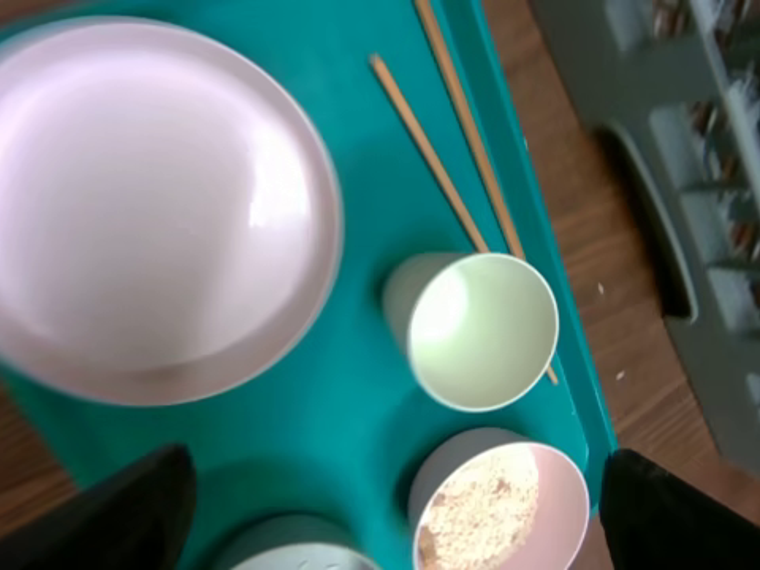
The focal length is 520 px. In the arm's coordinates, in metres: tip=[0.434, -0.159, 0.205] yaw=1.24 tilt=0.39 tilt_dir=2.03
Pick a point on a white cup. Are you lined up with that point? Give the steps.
White cup: pixel (471, 306)
Spot straight below the gripper: (295, 283)
Gap right in the image ≈ 0.095 m
Gap up in the image ≈ -0.012 m
Image right, in the arm's axes = (cos(yaw), sin(yaw)) = (cos(1.24), sin(1.24)) = (0.325, 0.946)
Image up, in the arm's axes = (-sin(yaw), cos(yaw)) = (-0.946, 0.325)
Move = gap right × image right + gap up × image up = 0.095 × (0.325, 0.946) + (-0.012) × (-0.946, 0.325) = (0.042, 0.086) m
New position = tip + move = (0.434, -0.159) + (0.042, 0.086) = (0.476, -0.073) m
Distance to move = √(0.042² + 0.086²) = 0.096 m
Lined up (within 0.02 m)? 0.096 ≥ 0.02, so no
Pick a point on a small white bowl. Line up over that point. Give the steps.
Small white bowl: pixel (566, 529)
Spot straight below the gripper: (295, 283)
Gap right in the image ≈ 0.168 m
Gap up in the image ≈ -0.165 m
Image right, in the arm's axes = (cos(yaw), sin(yaw)) = (cos(1.24), sin(1.24)) = (0.325, 0.946)
Image up, in the arm's axes = (-sin(yaw), cos(yaw)) = (-0.946, 0.325)
Move = gap right × image right + gap up × image up = 0.168 × (0.325, 0.946) + (-0.165) × (-0.946, 0.325) = (0.211, 0.105) m
New position = tip + move = (0.434, -0.159) + (0.211, 0.105) = (0.645, -0.054) m
Distance to move = √(0.211² + 0.105²) = 0.236 m
Lined up before moving (within 0.02 m)? 0.236 ≥ 0.02, so no
